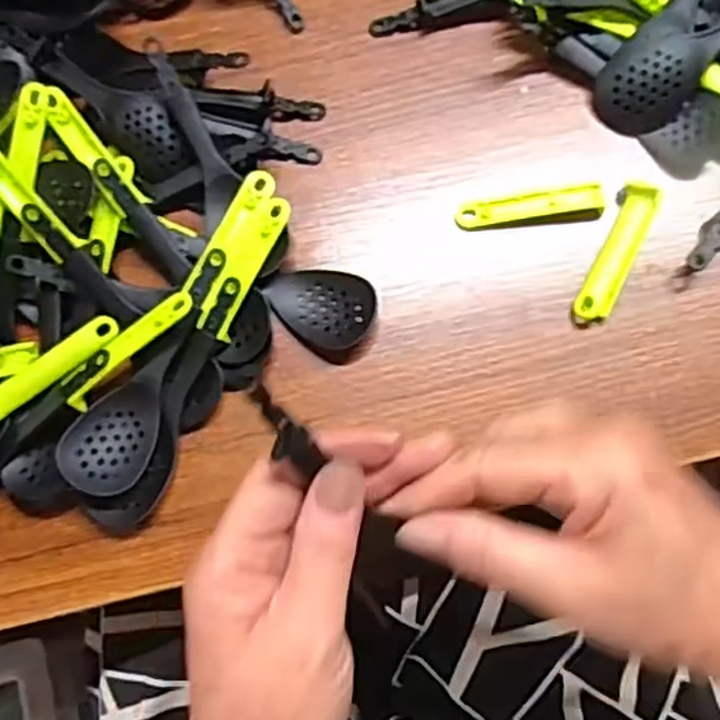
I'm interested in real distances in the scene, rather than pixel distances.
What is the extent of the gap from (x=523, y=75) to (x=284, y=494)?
0.911ft

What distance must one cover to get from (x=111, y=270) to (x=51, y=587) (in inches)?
6.28

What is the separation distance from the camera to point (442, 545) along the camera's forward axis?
28.5cm

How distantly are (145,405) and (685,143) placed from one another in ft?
1.021

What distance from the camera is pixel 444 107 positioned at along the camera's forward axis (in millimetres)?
424

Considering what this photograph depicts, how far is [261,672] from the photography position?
0.255m

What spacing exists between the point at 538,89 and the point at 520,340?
0.142 meters

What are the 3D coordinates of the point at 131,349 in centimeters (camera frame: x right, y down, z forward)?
(-11.1, -0.5, 37.4)

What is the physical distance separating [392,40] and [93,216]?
0.628 feet

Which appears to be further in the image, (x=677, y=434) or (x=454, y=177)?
(x=454, y=177)

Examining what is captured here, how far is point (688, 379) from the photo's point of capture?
0.384 metres

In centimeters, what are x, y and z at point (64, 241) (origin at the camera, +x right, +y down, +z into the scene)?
(-14.3, -5.8, 37.4)

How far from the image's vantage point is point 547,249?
404mm

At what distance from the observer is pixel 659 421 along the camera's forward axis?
378 millimetres

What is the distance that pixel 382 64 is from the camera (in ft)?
1.415

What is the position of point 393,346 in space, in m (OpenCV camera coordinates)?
(0.017, -0.007, 0.395)

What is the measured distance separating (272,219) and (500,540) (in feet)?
0.653

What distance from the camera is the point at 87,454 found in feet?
1.208

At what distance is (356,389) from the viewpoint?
39.2 cm
